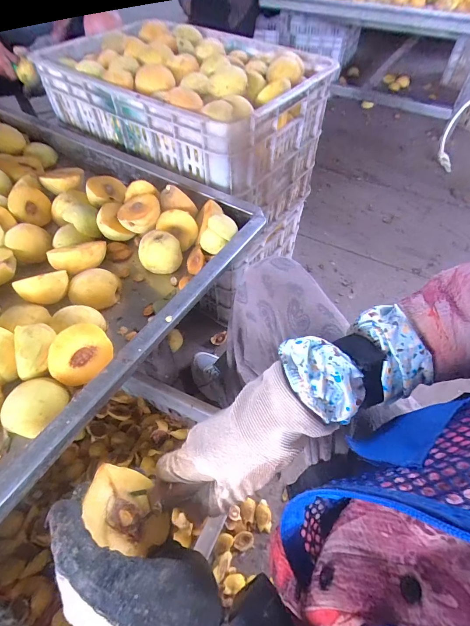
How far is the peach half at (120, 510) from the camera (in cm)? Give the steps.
Edges: (126, 467), (126, 556)
Physical span ≈ 7.4 cm
Apparent span = 556 - 467 = 89 px
Focal length ≈ 330 px
Distance = focal length * physical span / apparent span = 330 * 7.4 / 89 = 27.4 cm
